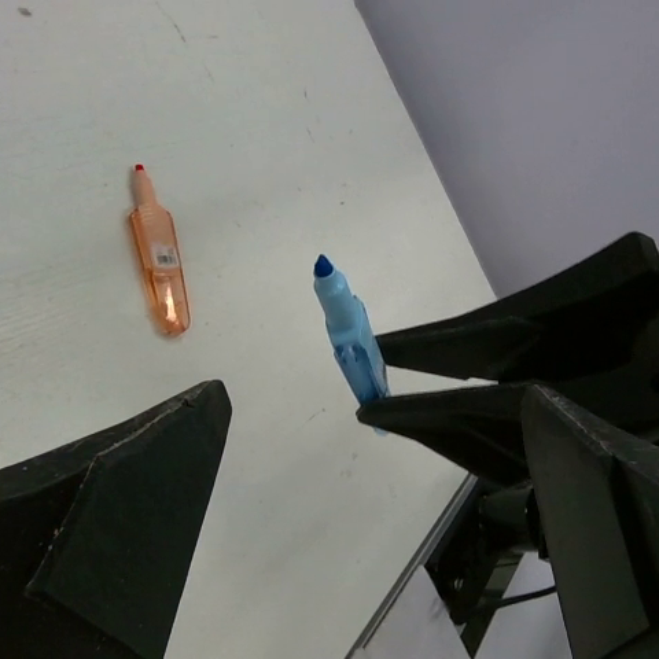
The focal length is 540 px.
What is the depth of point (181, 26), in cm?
42.1
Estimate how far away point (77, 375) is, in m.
0.305
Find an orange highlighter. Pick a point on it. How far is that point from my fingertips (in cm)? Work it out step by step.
Where the fingertips would meet: pixel (372, 395), depth ≈ 14.9 cm
Orange highlighter: pixel (150, 220), depth ≈ 34.9 cm
Forward = object depth - fingertip depth = 34.9 - 14.9 = 20.0 cm
Right of the fingertips ≈ -15.2 cm
Down from the fingertips ≈ -9.1 cm
Total distance = √(forward² + right² + down²) = √(20.0² + (-15.2)² + (-9.1)²) = 26.7 cm
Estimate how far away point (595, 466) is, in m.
0.095
